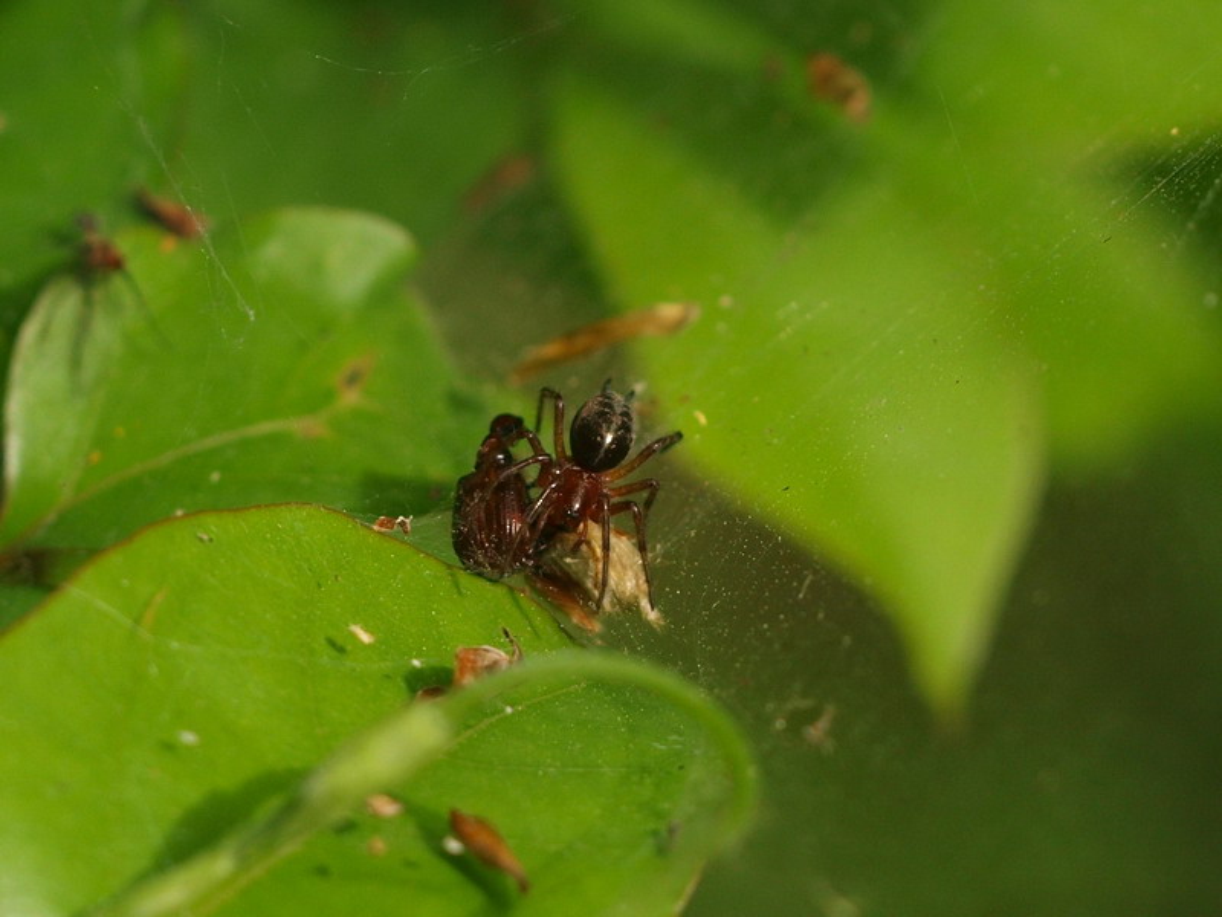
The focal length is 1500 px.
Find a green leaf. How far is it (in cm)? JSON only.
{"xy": [827, 370], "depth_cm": 3.8}
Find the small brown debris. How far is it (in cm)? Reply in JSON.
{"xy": [605, 336], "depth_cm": 4.5}
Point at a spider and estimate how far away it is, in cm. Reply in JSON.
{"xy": [587, 480], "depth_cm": 4.1}
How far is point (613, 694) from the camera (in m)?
0.031
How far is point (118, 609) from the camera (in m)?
0.029
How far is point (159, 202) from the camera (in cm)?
4.4
